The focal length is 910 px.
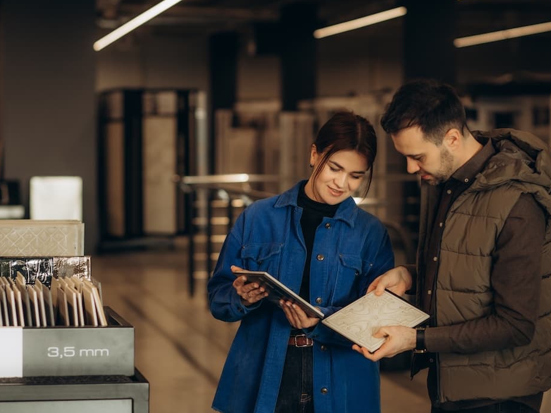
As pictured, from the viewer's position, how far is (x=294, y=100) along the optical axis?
53.5ft

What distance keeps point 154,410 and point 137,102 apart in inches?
339

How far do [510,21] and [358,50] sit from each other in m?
5.40

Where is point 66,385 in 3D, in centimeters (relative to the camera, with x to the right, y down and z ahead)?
(-40, 34, 172)

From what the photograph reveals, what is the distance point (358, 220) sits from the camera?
97.8 inches

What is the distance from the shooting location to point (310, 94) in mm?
16182

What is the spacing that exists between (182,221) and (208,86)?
27.1 feet

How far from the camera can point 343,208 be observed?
2.46 metres

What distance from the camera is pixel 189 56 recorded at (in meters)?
21.4

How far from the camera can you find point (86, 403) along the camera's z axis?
5.72 feet

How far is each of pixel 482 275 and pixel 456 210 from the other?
0.58 ft

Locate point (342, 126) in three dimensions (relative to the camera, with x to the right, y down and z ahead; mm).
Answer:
(176, -211, 2381)

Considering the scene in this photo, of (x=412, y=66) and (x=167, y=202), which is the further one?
(x=167, y=202)

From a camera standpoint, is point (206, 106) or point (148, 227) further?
point (206, 106)

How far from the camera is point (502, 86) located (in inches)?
485

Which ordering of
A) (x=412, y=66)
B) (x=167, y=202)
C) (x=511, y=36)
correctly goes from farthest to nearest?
(x=511, y=36)
(x=167, y=202)
(x=412, y=66)

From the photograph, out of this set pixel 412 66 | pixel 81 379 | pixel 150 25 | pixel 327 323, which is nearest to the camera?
pixel 81 379

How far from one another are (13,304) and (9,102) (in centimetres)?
1014

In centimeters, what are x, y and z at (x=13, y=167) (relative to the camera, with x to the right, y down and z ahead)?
(-330, -50, 1146)

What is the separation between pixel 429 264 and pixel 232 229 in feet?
1.82

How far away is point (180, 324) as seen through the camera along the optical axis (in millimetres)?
7753

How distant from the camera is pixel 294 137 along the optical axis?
13741 millimetres

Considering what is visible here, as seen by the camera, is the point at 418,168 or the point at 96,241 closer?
the point at 418,168
